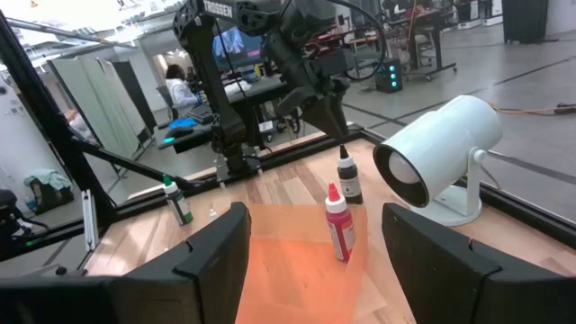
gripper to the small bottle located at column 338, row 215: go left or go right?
right
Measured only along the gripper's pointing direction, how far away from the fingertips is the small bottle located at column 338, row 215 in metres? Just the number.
0.246
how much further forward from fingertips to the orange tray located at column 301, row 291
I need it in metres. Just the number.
0.210
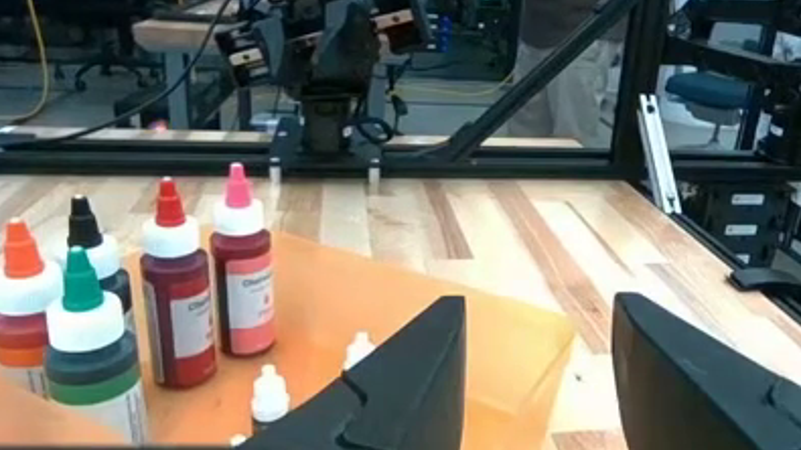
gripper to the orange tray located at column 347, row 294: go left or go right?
left
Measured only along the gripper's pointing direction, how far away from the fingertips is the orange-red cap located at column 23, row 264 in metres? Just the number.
0.170
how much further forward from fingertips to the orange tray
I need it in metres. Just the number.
0.277
